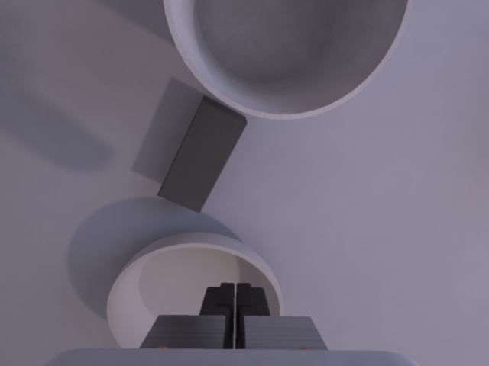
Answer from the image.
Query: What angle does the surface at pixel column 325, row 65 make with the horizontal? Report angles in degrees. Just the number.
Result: 86
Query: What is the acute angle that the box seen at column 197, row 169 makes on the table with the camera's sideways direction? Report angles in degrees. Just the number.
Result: 62
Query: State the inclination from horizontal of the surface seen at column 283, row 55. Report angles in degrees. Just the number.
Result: 0
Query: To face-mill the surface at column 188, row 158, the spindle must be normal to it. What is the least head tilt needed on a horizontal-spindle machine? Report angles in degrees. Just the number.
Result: 90
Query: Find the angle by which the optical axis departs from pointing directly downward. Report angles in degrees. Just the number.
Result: 23
